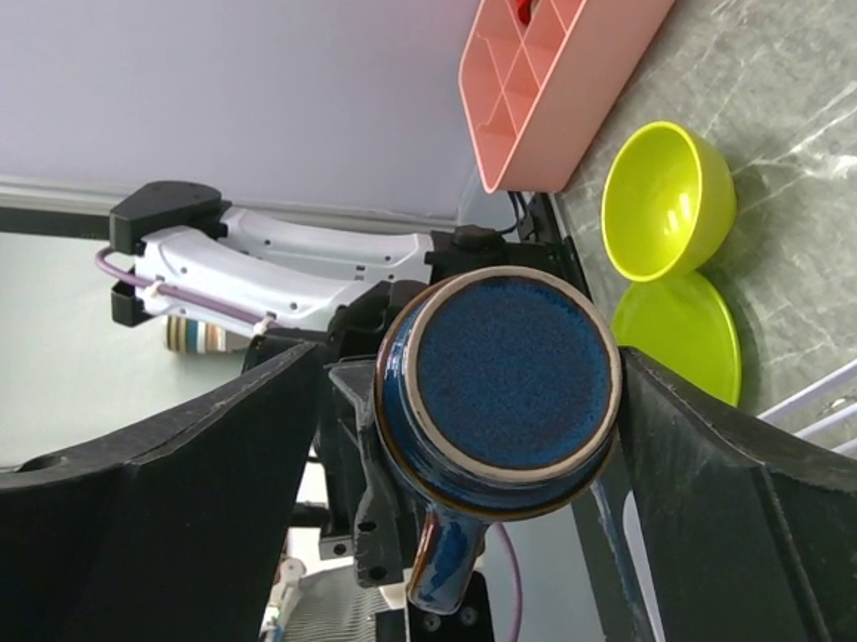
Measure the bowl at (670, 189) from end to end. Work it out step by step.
Physical span ~ 10.3 cm
Edge pixels: (669, 122), (669, 275)
Span in pixels = 275 - 122 = 153 px
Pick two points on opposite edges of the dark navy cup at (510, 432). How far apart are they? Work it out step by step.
Physical span ~ 5.2 cm
Edge pixels: (389, 455), (616, 413)
Span in pixels = sqrt((616 - 389)**2 + (455 - 413)**2) = 231 px
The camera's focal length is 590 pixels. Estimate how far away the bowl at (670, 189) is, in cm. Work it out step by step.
Distance from the camera = focal length * physical span / span in pixels = 590 * 10.3 / 153 = 39.7 cm
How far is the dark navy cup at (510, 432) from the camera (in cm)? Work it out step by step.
Distance from the camera = focal length * physical span / span in pixels = 590 * 5.2 / 231 = 13.3 cm
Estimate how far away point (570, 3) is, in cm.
54.7
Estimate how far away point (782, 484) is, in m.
0.063
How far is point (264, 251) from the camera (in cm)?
52.4
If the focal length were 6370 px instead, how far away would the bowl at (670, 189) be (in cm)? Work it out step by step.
Distance from the camera = focal length * physical span / span in pixels = 6370 * 10.3 / 153 = 428.8 cm
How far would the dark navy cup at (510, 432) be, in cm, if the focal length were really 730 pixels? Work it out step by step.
Distance from the camera = focal length * physical span / span in pixels = 730 * 5.2 / 231 = 16.4 cm
